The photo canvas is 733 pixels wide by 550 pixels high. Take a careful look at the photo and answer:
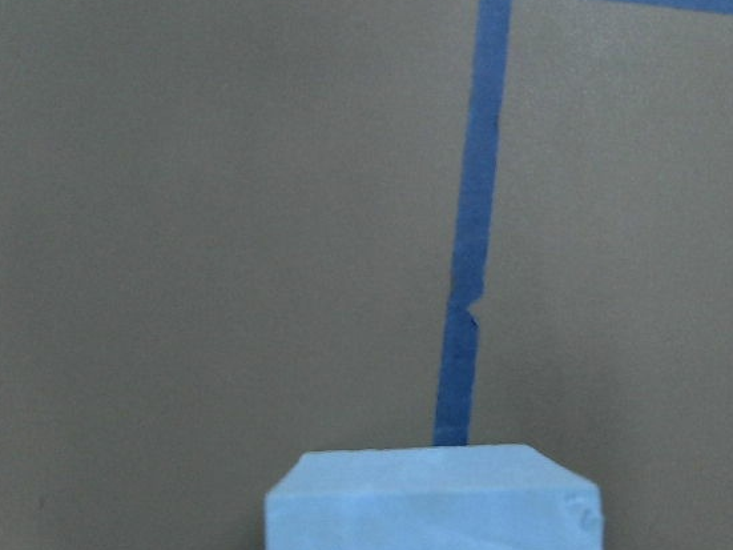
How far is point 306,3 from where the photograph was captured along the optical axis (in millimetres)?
184

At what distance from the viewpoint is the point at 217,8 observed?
0.603 ft

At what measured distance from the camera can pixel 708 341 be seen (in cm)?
17.3

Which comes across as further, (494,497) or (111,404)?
(111,404)

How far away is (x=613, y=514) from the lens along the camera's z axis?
167 mm

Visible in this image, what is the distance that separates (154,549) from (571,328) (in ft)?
0.423

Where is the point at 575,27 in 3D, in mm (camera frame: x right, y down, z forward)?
(63, -75, 185)

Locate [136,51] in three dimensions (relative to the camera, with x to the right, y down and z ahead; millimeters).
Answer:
(-68, -66, 182)

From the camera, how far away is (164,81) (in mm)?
181

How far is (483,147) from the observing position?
0.180 meters

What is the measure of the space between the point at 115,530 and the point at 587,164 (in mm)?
167

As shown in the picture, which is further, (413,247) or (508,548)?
(413,247)

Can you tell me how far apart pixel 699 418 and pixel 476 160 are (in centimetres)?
9.6

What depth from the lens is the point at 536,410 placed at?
0.559 feet

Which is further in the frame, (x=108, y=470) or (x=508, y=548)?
(x=108, y=470)

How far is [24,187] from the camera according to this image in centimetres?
17.6

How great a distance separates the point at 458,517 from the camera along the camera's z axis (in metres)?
0.106

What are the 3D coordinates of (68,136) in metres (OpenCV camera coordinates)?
(-0.086, -0.040, 0.178)

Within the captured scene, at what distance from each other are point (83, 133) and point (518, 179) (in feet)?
0.417

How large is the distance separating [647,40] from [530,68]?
0.037 meters

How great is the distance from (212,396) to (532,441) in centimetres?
8.9
